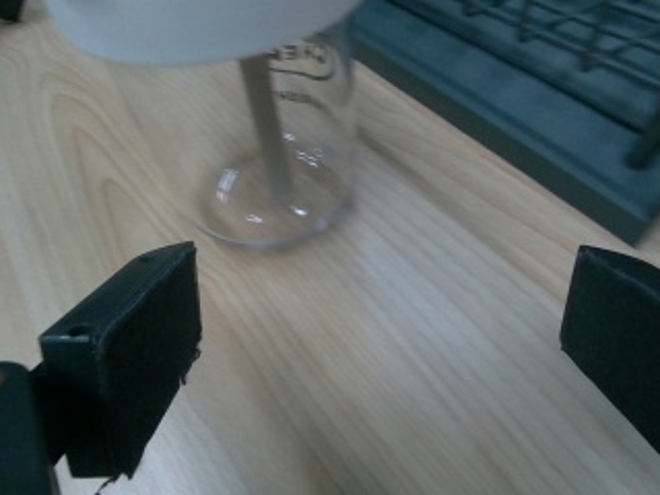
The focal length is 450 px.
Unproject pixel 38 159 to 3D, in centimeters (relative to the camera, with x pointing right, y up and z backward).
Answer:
(-14.3, 4.3, -22.0)

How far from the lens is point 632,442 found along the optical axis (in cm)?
12.4

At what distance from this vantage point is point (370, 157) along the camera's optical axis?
20.2 centimetres

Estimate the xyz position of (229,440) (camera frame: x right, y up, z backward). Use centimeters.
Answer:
(-3.0, -5.8, -13.3)

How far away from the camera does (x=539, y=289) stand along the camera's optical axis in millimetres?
155

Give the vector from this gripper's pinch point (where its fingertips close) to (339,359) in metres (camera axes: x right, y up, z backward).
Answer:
(-0.007, -0.028, -0.034)

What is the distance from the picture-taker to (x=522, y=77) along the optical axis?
7.74 inches

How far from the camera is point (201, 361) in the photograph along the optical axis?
0.488ft

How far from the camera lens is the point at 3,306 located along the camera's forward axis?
0.17 m

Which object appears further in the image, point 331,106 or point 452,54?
point 452,54

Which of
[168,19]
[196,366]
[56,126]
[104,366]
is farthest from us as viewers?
[56,126]

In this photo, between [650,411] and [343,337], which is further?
[343,337]

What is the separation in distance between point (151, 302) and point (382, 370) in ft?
0.29

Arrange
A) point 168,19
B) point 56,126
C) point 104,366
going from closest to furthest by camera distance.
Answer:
point 104,366
point 168,19
point 56,126

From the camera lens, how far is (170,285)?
8.0cm

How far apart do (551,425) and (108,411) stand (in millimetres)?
119

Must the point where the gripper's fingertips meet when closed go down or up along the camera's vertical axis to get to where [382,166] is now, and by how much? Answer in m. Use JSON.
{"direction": "up", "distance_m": 0.045}

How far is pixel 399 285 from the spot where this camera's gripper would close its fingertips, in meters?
0.05

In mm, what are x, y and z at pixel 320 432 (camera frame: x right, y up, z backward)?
(-3, -55, -133)

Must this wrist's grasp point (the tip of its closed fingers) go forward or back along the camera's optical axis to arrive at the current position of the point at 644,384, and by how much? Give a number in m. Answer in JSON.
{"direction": "back", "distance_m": 0.038}

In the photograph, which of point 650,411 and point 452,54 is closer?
point 650,411

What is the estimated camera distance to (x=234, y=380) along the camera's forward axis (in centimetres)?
14.4

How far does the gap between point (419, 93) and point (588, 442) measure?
0.542 ft

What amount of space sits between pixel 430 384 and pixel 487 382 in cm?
1.8

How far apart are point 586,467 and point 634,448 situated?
1.5cm

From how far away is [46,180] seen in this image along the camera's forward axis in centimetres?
21.0

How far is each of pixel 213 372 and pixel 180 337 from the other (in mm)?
68
